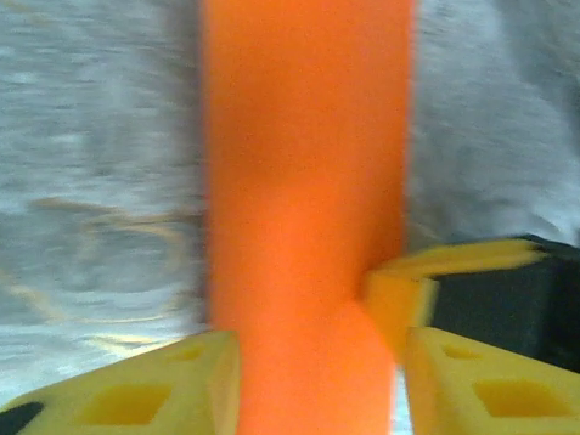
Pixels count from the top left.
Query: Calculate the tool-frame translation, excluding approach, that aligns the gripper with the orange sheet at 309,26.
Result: left: 0.3 cm / up: 5.0 cm
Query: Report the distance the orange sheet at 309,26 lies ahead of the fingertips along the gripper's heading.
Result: roughly 8.0 cm
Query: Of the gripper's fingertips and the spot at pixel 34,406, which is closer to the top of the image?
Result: the gripper's fingertips
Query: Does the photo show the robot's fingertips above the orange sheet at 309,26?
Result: no
